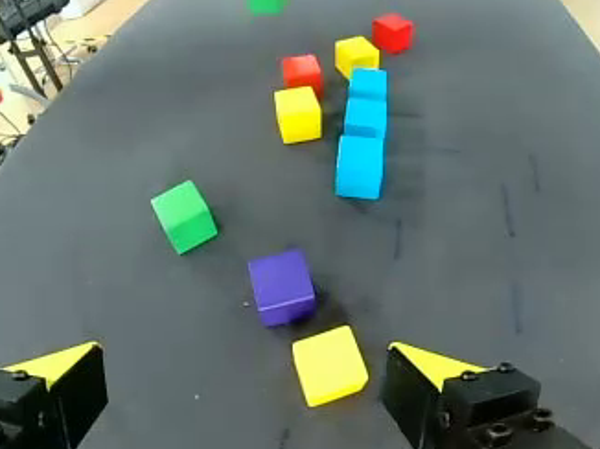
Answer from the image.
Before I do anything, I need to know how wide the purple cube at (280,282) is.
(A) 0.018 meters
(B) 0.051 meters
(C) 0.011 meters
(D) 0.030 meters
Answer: (D)
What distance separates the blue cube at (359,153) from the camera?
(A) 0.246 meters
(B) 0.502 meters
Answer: (A)
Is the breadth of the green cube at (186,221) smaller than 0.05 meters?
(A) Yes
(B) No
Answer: (A)
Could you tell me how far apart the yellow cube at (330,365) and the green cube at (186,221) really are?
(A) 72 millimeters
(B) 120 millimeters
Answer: (B)
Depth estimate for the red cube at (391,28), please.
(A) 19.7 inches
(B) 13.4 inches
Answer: (B)
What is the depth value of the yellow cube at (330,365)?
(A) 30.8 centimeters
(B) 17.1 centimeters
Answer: (B)
